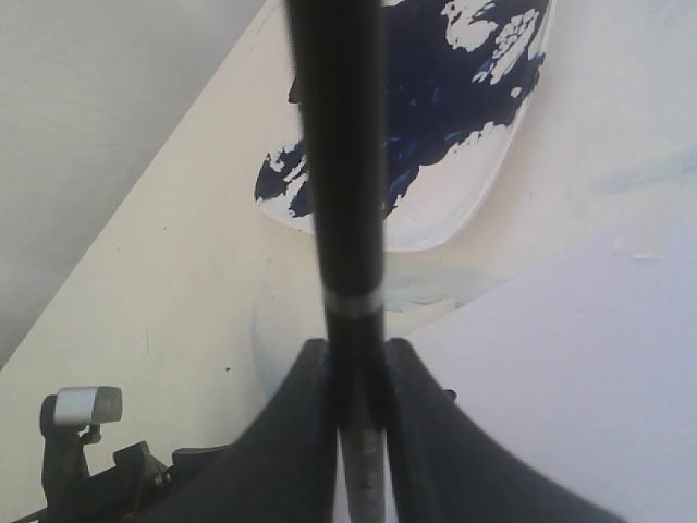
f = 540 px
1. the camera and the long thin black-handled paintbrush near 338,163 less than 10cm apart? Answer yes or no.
Yes
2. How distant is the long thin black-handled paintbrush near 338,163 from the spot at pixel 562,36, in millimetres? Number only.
286
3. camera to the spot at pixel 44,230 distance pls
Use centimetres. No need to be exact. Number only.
89
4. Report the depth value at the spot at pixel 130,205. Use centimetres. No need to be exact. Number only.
76
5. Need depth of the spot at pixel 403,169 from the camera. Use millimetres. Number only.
360
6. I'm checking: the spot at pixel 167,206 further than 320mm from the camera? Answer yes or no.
Yes
